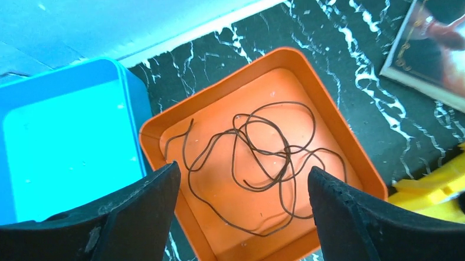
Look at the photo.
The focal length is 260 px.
### For the light blue tray at pixel x=75, y=110 to end up at the book at pixel x=444, y=58, does it shift right or left?
right

### To get to the light blue tray at pixel x=75, y=110, does the book at pixel x=444, y=58 need to travel up or down in the frame?
down

